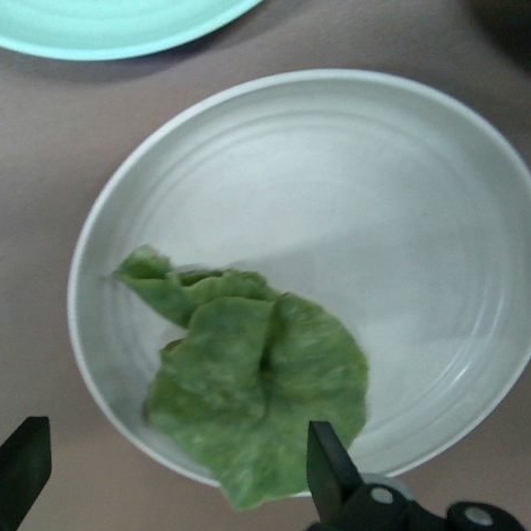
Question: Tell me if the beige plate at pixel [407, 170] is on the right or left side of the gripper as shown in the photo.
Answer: right

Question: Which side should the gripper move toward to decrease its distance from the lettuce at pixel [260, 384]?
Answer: right

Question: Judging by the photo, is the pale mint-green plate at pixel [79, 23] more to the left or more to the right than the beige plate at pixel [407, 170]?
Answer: left

